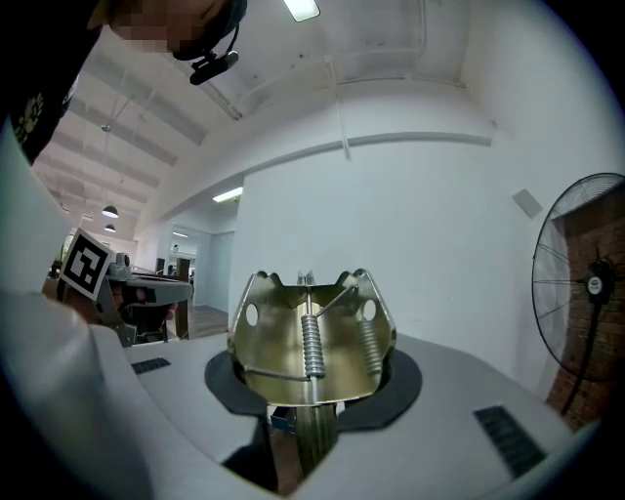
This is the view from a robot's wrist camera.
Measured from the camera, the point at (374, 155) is 92.0 centimetres away.
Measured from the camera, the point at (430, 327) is 61.0 centimetres away.
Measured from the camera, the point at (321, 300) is 11.5 centimetres away.
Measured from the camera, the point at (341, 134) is 99.3 centimetres away.
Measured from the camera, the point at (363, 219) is 86.6 centimetres away.
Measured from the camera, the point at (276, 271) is 101.1 centimetres away.
